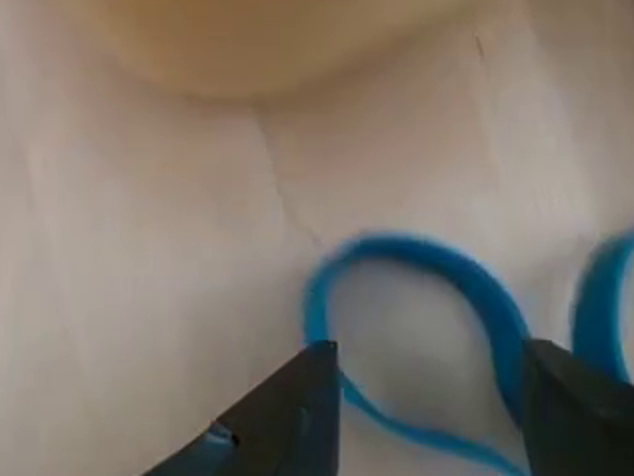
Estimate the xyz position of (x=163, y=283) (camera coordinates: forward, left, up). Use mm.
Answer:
(134, 31, -9)

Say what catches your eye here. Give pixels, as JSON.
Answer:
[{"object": "blue rubber band", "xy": [411, 339]}]

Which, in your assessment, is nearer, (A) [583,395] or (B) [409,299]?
(A) [583,395]

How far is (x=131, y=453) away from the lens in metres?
0.128

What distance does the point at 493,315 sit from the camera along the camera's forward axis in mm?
137

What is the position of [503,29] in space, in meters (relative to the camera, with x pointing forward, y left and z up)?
(0.151, -0.043, 0.048)

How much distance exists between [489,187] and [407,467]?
0.064m

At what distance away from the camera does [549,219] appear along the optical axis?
146mm

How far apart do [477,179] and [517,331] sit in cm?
3.5

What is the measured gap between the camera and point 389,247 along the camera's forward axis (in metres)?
0.137

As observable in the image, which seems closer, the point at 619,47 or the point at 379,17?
the point at 379,17

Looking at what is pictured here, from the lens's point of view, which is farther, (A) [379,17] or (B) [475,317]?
(B) [475,317]

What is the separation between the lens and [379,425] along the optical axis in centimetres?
13.5

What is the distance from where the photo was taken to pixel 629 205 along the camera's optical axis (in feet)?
0.485

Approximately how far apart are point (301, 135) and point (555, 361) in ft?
0.243

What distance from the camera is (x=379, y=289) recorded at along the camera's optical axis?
139 millimetres

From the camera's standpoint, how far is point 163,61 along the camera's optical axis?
118 mm
